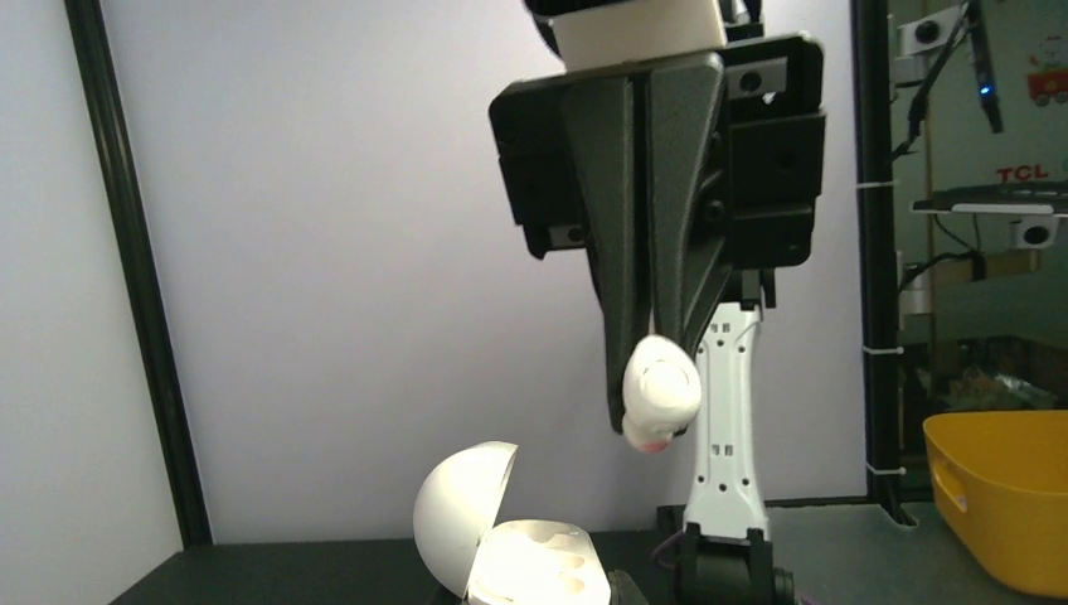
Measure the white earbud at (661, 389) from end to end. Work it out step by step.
Physical size ≈ 2.4 cm
Edges: (661, 337), (661, 449)
Size in the image = 449 − 337 = 112 px
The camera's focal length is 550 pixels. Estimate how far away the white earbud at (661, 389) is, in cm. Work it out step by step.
Distance = focal length × physical size / size in the image = 550 × 2.4 / 112 = 11.8 cm
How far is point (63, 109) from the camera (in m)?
0.717
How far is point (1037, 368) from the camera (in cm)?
252.8
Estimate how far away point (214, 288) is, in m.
0.803
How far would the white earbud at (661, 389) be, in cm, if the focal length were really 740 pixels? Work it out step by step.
Distance = focal length × physical size / size in the image = 740 × 2.4 / 112 = 15.9 cm
